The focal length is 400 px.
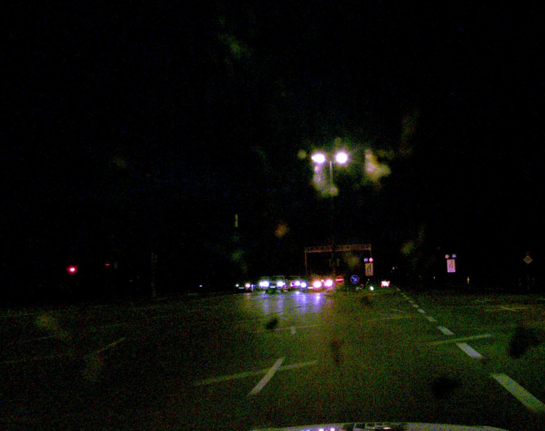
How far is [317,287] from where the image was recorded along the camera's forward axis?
39.3 m

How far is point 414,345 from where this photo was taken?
797 cm

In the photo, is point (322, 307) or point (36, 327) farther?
point (322, 307)

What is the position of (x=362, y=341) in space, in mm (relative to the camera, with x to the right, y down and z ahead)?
(2012, 2818, 8724)

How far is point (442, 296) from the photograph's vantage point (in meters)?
25.1

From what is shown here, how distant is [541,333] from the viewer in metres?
8.62

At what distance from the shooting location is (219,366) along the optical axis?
700 cm

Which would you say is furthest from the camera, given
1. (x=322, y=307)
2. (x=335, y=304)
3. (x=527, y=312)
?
(x=335, y=304)

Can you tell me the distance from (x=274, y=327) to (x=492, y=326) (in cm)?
644

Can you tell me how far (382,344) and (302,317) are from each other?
259 inches

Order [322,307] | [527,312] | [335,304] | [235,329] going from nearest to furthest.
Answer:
1. [235,329]
2. [527,312]
3. [322,307]
4. [335,304]

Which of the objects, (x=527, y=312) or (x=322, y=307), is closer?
(x=527, y=312)

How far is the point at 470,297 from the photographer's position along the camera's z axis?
23028mm

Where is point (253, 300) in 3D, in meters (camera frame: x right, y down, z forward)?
(-1.15, 5.51, 26.82)

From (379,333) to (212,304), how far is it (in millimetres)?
15324

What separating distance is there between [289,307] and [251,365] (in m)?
13.6

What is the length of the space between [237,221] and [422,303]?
19.6 meters

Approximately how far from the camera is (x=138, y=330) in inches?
521

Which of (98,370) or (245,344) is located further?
(245,344)

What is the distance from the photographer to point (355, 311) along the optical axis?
54.7ft

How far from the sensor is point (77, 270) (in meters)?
49.7

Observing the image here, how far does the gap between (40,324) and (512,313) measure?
17.3 meters

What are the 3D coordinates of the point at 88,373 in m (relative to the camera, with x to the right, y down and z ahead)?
(-2.90, 2.55, 7.15)
